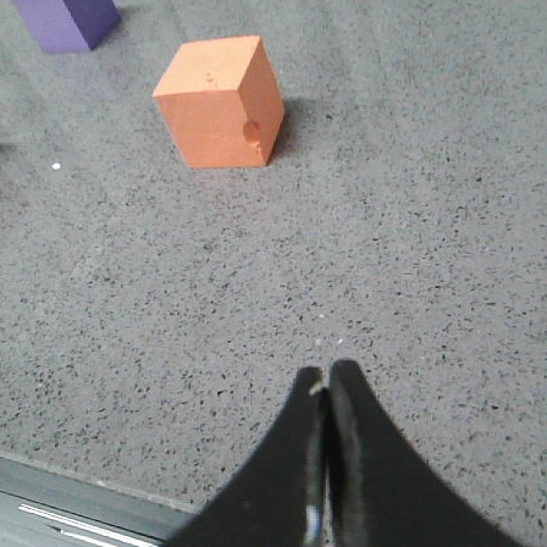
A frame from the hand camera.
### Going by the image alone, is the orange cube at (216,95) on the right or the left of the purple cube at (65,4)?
right

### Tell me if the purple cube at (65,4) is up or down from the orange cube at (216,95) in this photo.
up

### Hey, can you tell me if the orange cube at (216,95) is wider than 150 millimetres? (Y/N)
N

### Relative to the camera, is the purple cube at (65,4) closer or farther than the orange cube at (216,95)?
farther

